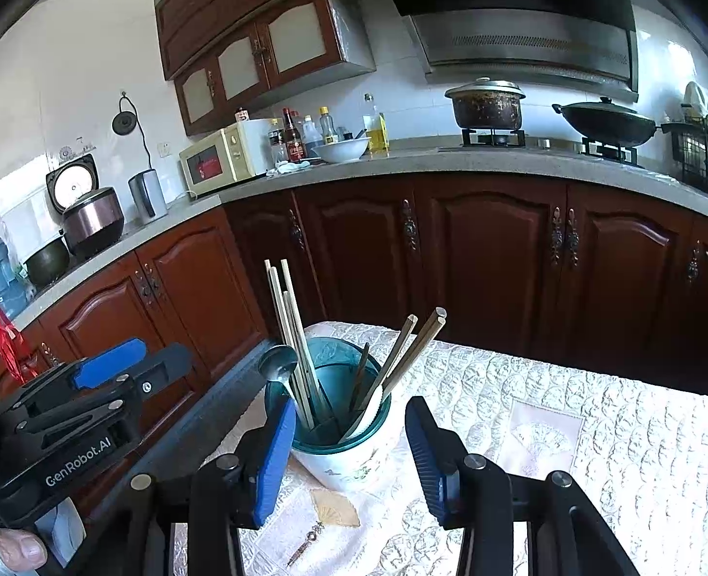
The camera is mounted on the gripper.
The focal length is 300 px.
* **depth at the pale quilted cloth near column 586, row 446:** 0.240m.
* **the chopsticks near column 289, row 324 depth:** 0.297m.
* **measured distance the chopsticks near column 289, row 324 to the pale quilted cloth near column 586, row 446:** 0.378m.
